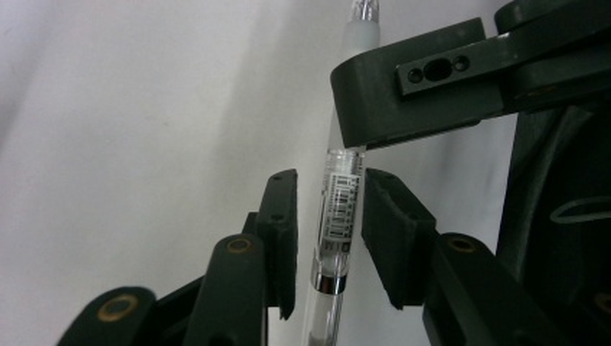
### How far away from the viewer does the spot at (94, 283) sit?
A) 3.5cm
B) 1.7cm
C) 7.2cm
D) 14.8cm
D

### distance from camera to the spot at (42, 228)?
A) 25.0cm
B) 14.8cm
B

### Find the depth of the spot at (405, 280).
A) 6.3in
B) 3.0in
B

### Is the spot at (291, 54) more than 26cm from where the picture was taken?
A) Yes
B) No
B

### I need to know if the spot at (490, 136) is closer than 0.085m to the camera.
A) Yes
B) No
B

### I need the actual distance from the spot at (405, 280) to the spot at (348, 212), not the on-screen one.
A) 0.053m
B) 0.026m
B

